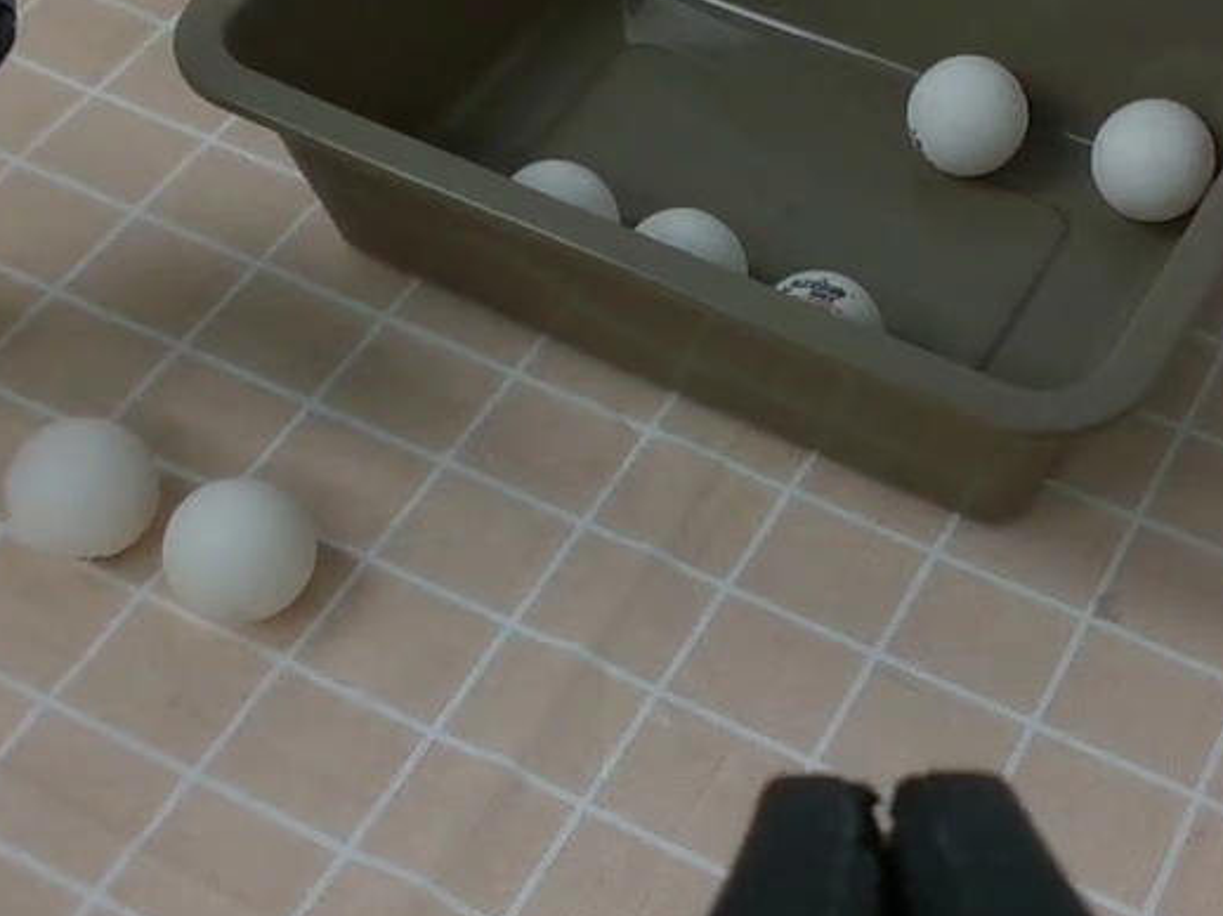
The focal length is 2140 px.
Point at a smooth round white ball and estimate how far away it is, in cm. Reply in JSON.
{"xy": [237, 548], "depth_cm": 58.1}
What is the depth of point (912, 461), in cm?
61.6
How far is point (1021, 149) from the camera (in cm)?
73.9
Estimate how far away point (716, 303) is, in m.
0.570
